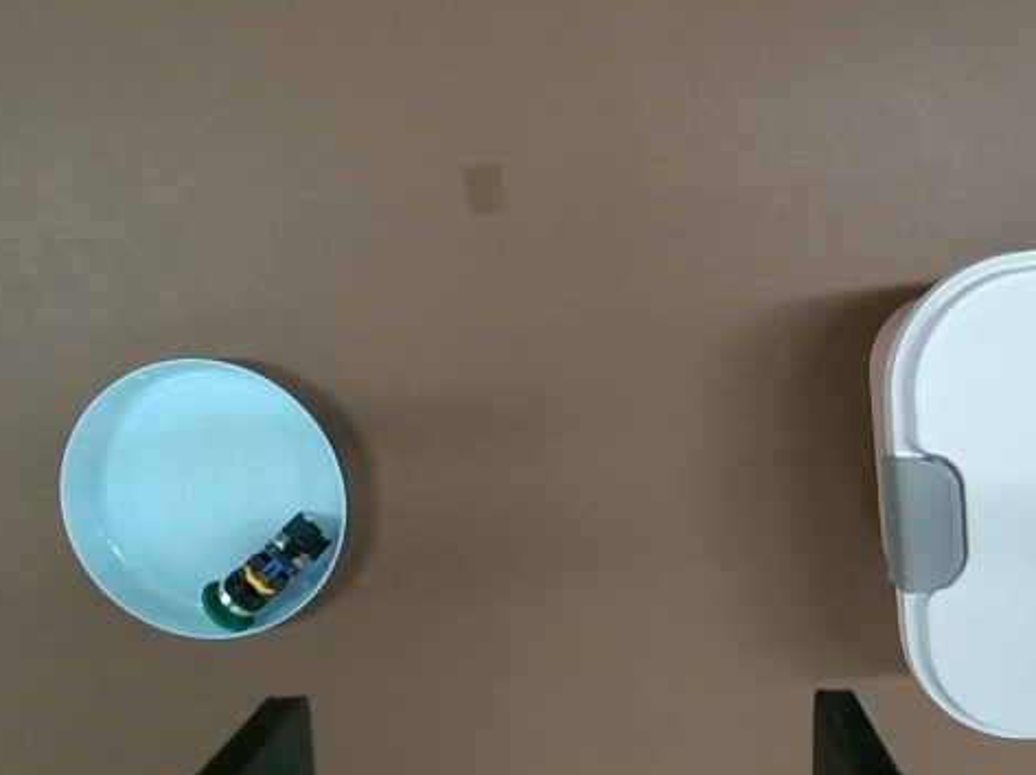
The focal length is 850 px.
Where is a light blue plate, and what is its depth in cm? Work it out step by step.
Position in the image: (193, 456)
Edges: (62, 499), (344, 499)
Apparent size = 344 − 62 = 282 px
Actual size ≈ 18.8 cm
Depth = focal length × actual size ÷ apparent size = 850 × 18.8 ÷ 282 = 56.7 cm
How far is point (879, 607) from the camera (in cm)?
56.0
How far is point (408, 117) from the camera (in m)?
0.522
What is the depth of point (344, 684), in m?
0.576
